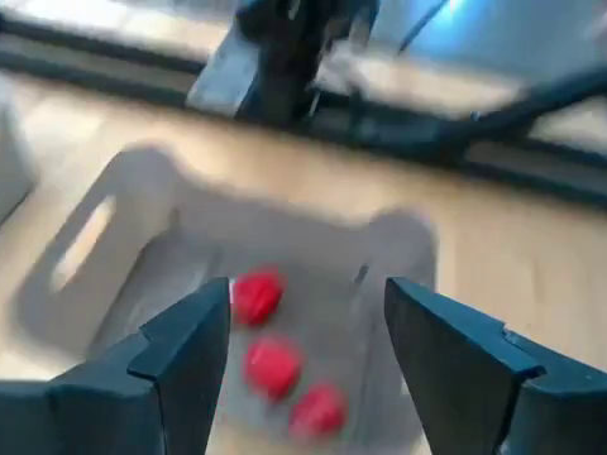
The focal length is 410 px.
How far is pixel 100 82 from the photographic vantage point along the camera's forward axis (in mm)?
359

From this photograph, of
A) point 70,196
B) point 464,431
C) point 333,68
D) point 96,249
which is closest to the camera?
point 464,431

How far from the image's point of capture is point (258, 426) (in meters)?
0.22

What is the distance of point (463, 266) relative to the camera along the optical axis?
0.30 meters

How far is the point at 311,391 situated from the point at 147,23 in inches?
16.40

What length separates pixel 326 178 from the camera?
33.9 cm

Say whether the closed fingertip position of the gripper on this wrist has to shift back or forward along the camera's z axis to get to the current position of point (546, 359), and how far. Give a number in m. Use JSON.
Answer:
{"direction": "back", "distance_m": 0.043}

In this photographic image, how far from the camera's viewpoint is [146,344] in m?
0.07

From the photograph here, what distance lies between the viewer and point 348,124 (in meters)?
0.37

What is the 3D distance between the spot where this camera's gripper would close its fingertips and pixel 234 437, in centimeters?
14.9

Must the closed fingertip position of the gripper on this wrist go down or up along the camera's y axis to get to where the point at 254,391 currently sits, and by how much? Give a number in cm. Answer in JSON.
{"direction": "down", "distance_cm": 7.4}

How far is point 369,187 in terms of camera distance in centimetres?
33.8

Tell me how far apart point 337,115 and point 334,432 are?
0.26 m

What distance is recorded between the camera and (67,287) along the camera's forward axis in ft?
0.66

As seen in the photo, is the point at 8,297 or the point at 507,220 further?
the point at 507,220

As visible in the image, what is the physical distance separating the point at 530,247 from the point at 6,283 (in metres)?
0.37

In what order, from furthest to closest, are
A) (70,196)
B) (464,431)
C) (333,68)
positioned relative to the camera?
(333,68)
(70,196)
(464,431)

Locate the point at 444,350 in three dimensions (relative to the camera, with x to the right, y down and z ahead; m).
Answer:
(0.027, 0.023, 0.080)

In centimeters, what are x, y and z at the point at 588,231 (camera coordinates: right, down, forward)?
(22.3, 0.4, 33.7)

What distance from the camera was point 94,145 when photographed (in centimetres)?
32.8

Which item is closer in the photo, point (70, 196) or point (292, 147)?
point (70, 196)

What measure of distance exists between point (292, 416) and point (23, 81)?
380 millimetres

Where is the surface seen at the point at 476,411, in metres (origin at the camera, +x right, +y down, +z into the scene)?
(0.029, 0.031, 0.070)

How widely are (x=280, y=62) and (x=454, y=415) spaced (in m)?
0.29

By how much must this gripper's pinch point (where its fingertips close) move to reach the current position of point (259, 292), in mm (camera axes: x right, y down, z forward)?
(-29, 20, 145)

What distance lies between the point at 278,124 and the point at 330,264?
0.475 ft

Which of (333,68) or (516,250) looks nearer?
(516,250)
